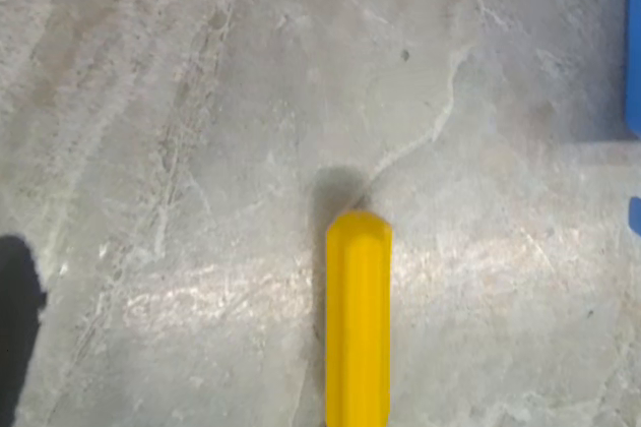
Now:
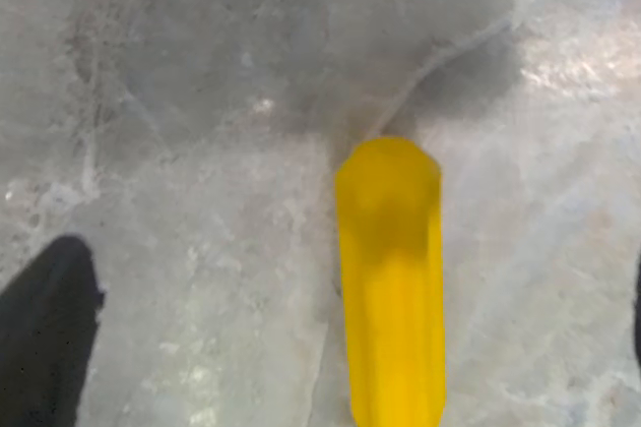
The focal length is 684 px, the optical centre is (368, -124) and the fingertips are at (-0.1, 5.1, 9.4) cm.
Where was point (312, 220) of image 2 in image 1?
[304, 276]
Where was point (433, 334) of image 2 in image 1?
[384, 349]
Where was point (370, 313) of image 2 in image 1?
[346, 330]
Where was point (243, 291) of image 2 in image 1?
[252, 333]
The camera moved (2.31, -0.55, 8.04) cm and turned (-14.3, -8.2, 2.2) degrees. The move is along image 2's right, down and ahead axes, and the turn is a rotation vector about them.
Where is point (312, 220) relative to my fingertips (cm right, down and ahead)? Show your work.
Match in image 1: (304, 276)
Lens distortion: small, but non-square pixels can throw off triangulation
Depth ≈ 12.3 cm
Right of the camera ≈ -1.0 cm
Down from the camera ≈ 5.8 cm
Offset = (right, down, depth) - fingertips = (-1.0, 5.8, 12.3) - (-0.1, 5.1, 9.4) = (-0.9, 0.7, 2.9) cm
Would closing now pinch that exact spot? no
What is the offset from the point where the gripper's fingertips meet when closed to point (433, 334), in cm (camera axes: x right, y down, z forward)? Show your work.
Match in image 1: (384, 349)
Lens distortion: small
Without the rotation = (384, 349) rotated by (14.3, 8.2, -2.2) degrees = (488, 132)
Disparity in y = 132 - 334 = -202 px
Pixels from centre = 132 - (-124) = 256 px
Depth = (focal length × move down - pixels from centre × move ahead) / disparity = (684 × (-0.55) - 256 × 8.04) / (-202) = (-376.2 - 2058.24) / (-202) = -2434.44 / (-202) = 12.1 cm
Right of the camera ≈ 1.2 cm
Down from the camera ≈ 7.6 cm
Offset = (right, down, depth) - fingertips = (1.2, 7.6, 12.1) - (-0.1, 5.1, 9.4) = (1.3, 2.5, 2.7) cm
Would closing now pinch that exact spot? no
